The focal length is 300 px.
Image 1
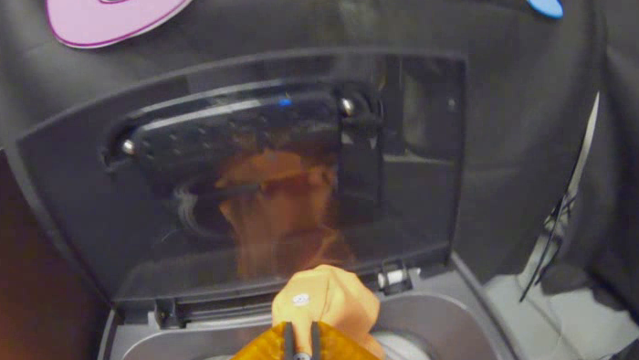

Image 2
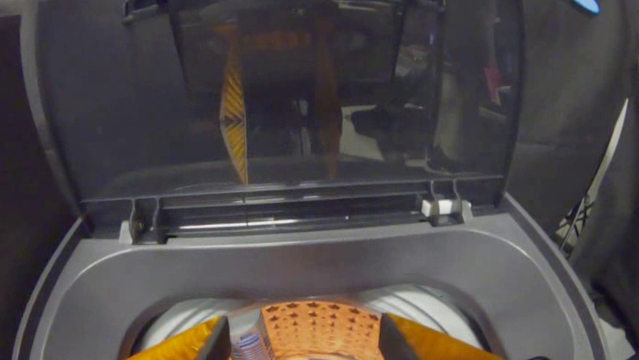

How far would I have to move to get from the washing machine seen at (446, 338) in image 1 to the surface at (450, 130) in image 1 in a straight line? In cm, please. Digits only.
21.7
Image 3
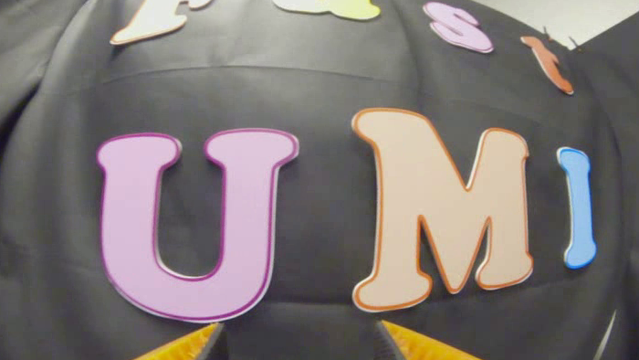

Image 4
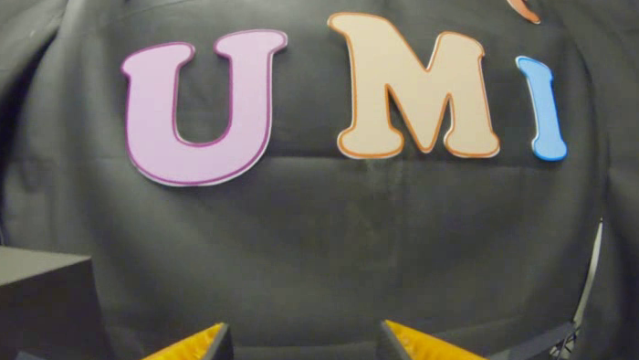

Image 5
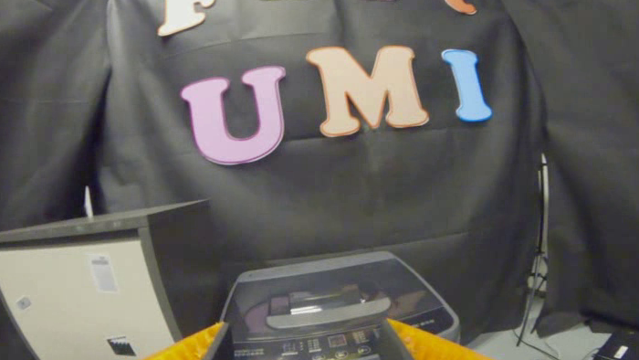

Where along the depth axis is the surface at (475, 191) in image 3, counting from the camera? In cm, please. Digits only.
39.6
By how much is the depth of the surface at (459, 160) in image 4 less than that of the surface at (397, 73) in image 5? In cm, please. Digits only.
33.5
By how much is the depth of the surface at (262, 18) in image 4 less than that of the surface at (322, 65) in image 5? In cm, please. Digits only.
33.7
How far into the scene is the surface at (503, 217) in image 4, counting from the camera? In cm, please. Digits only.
51.2
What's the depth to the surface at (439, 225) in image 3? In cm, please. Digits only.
37.4
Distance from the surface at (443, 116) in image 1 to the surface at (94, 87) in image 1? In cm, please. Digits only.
47.1
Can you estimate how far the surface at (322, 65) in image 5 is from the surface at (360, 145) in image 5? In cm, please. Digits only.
28.7
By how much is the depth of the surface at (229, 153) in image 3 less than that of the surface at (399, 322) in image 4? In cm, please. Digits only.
9.5
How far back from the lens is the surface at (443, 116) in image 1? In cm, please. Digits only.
23.3
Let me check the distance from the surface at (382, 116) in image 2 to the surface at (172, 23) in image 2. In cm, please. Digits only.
15.6
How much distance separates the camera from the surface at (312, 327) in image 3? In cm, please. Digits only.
33.7
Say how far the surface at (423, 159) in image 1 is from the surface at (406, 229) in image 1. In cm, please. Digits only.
7.9
